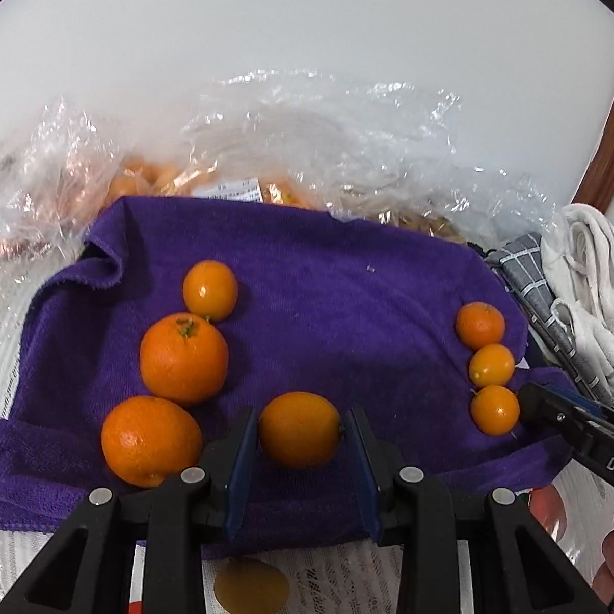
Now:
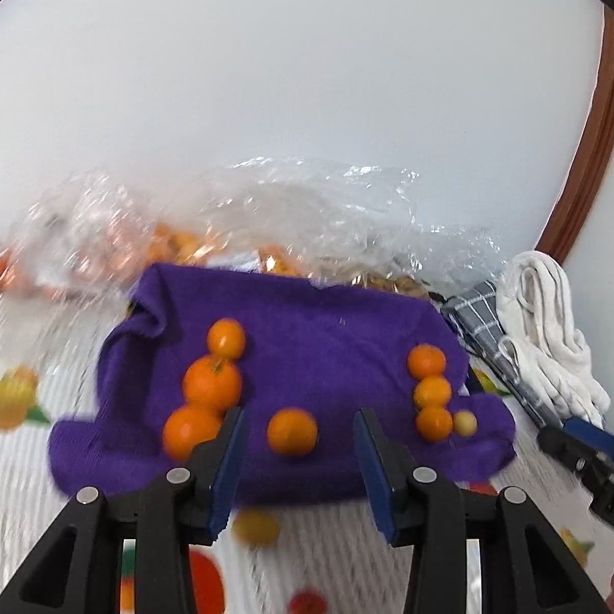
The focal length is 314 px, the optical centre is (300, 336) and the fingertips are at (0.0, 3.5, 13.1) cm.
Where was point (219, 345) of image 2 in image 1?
[198, 296]
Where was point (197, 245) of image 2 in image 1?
[177, 170]
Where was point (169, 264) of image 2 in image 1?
[142, 196]
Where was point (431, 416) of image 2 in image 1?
[493, 398]
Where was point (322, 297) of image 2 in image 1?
[345, 235]
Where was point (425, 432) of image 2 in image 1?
[484, 421]
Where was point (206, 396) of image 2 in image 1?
[173, 371]
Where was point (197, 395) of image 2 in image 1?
[159, 369]
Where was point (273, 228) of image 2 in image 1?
[279, 148]
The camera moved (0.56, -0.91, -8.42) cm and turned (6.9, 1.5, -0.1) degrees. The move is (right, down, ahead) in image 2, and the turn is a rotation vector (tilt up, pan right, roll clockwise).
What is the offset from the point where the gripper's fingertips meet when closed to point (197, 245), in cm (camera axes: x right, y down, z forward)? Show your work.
In image 1: (177, 170)
Lens distortion: too large to triangulate
Estimated depth ≈ 30.7 cm
Right of the camera ≈ -10.9 cm
Down from the camera ≈ -9.6 cm
From the fingertips = (right, down, depth) − fingertips = (-10.9, -9.6, 30.7) − (0.0, 3.5, 13.1) = (-10.9, -13.1, 17.6) cm
Would the fingertips close on that exact spot? no
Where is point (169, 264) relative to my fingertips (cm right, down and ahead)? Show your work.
In image 1: (142, 196)
Lens distortion: too large to triangulate
Estimated depth ≈ 28.5 cm
Right of the camera ≈ -12.9 cm
Down from the camera ≈ -7.1 cm
From the fingertips = (right, down, depth) − fingertips = (-12.9, -7.1, 28.5) − (0.0, 3.5, 13.1) = (-12.9, -10.6, 15.4) cm
Would the fingertips close on that exact spot? no
